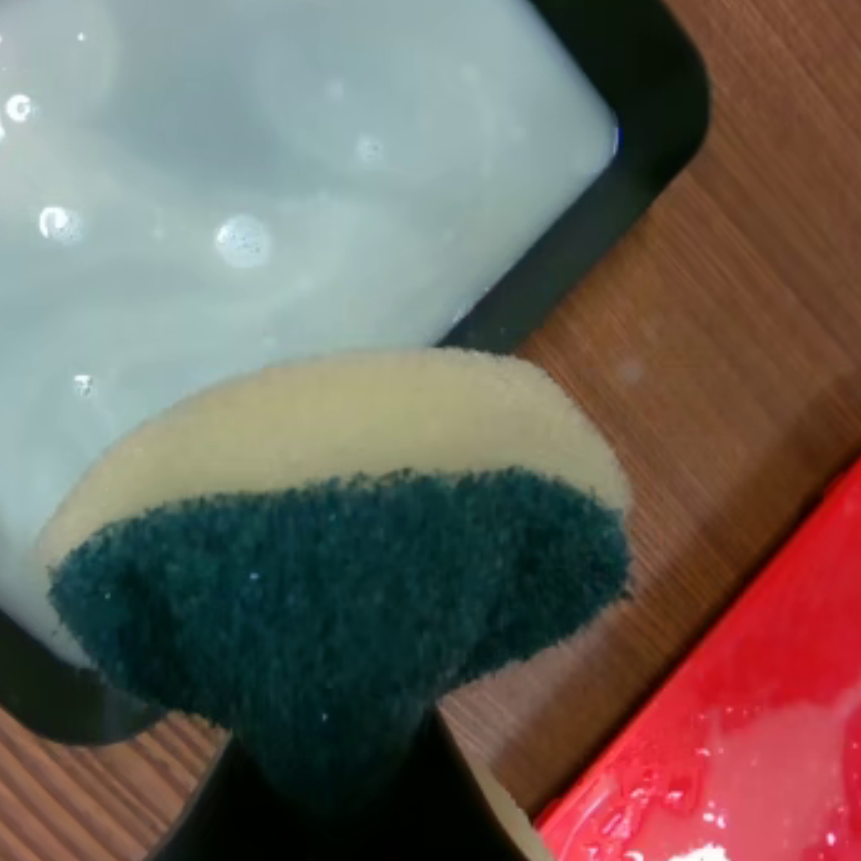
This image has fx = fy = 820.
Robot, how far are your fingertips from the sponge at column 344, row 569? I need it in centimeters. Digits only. 3.6
